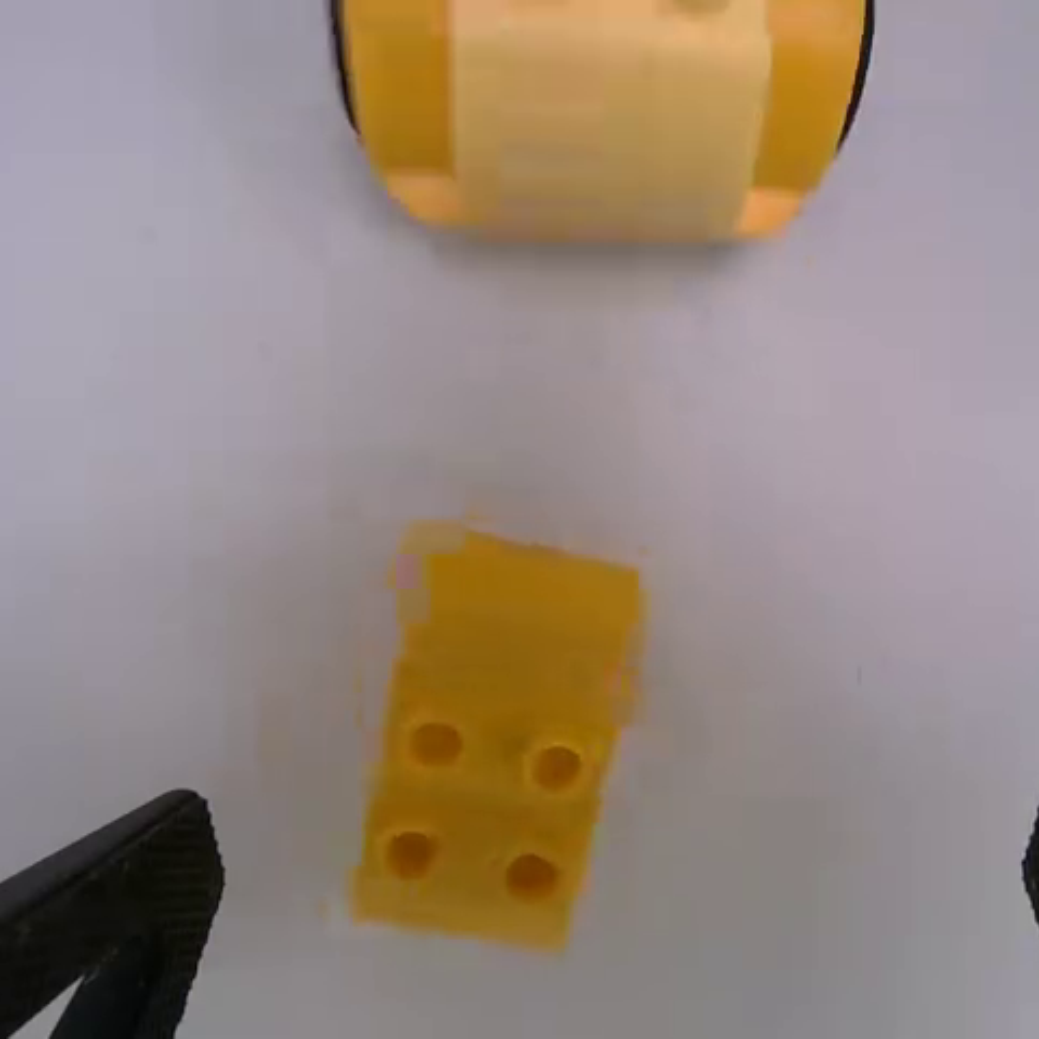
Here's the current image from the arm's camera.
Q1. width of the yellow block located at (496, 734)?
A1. 1.2 in

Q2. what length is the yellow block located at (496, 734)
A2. 2.1 in

